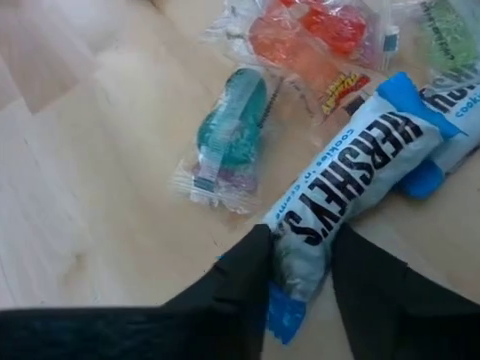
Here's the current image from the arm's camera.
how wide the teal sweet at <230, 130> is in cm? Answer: Roughly 2 centimeters.
